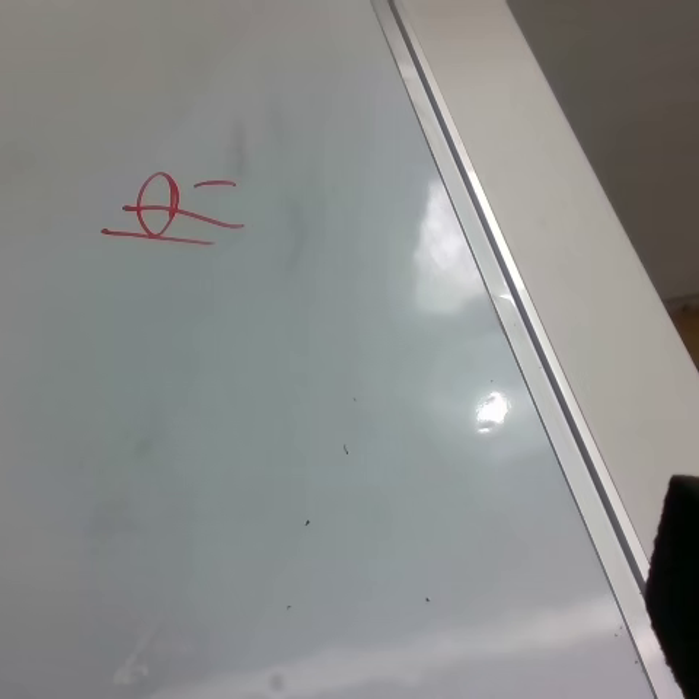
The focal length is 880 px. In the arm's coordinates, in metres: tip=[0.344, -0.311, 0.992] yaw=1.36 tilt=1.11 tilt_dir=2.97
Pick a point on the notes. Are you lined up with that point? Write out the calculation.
Notes: at (168, 213)
Where the gripper would land if it went straight down: below the image
Gap right in the image ≈ -0.062 m
Gap up in the image ≈ 0.319 m
Image right, in the arm's axes = (cos(yaw), sin(yaw)) = (cos(1.36), sin(1.36)) = (0.209, 0.978)
Image up, in the arm's axes = (-sin(yaw), cos(yaw)) = (-0.978, 0.209)
Move = gap right × image right + gap up × image up = -0.062 × (0.209, 0.978) + 0.319 × (-0.978, 0.209) = (-0.325, 0.006) m
New position = tip + move = (0.344, -0.311) + (-0.325, 0.006) = (0.019, -0.305) m
Length of the move = √((-0.325)² + 0.006²) = 0.325 m
Lined up (within 0.02 m)? 0.325 ≥ 0.02, so no
